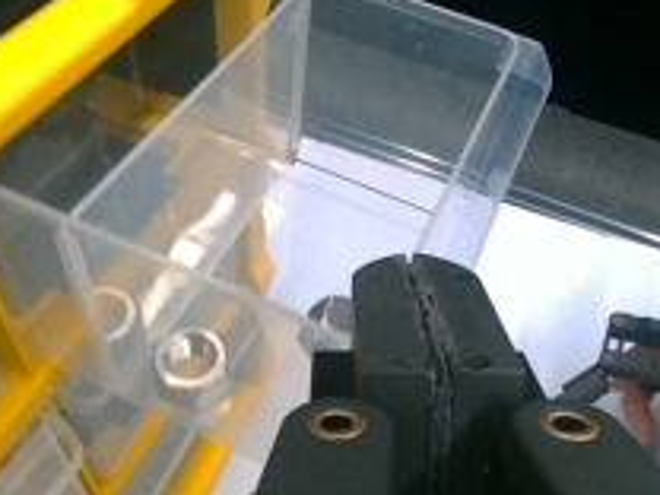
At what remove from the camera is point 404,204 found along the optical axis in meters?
0.26

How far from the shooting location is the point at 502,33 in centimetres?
19.6

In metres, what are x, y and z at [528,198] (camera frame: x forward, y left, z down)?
(1.421, -0.412, -0.101)

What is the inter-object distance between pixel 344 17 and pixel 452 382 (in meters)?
0.16

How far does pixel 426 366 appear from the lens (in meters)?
0.08

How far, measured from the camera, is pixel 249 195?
0.788ft

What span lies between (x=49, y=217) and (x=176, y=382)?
56 millimetres

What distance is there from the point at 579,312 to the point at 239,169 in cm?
35.2

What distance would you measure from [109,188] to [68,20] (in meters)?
0.04

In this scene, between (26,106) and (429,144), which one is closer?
(26,106)

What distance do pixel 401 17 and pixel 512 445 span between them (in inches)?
6.38

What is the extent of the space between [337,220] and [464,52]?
0.270 ft

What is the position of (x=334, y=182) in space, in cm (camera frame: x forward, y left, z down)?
(26.3, -0.2, -2.5)

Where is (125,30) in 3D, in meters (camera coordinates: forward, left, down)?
(0.169, 0.049, -0.052)

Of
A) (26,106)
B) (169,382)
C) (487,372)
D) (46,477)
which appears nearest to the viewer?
(487,372)

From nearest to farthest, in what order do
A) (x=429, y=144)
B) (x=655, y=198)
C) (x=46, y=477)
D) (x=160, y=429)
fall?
(x=46, y=477) → (x=429, y=144) → (x=160, y=429) → (x=655, y=198)

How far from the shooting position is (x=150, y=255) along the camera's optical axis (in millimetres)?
133

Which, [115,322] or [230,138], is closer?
[115,322]

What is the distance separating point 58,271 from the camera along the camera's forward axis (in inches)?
6.00

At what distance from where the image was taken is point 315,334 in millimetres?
111

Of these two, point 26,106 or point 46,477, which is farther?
point 46,477

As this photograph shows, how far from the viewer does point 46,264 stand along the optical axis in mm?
152

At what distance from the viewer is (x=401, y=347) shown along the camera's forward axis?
0.278 feet
